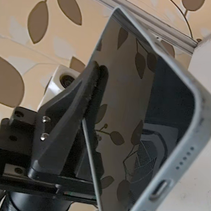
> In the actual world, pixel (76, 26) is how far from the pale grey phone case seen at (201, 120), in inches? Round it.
30in.
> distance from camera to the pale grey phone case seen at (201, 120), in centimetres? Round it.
8cm.
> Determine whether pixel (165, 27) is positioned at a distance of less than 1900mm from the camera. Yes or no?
Yes.
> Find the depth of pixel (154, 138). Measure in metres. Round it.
0.10m.
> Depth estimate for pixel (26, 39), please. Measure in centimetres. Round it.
76cm.
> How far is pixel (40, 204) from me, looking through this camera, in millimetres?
213mm.
